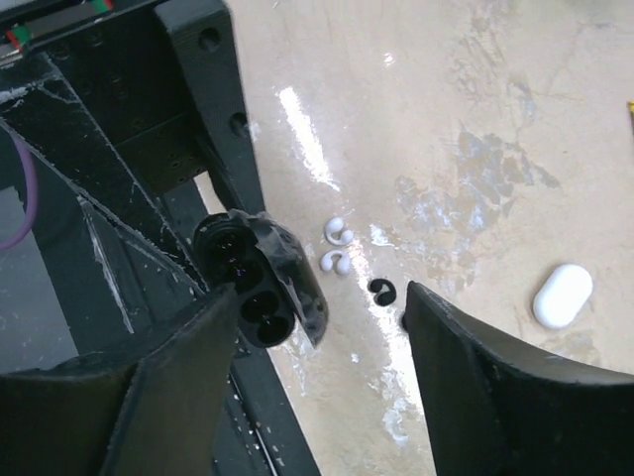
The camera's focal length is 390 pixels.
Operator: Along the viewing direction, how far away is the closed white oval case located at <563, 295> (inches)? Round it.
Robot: 14 in.
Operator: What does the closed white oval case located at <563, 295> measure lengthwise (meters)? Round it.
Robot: 0.07 m.
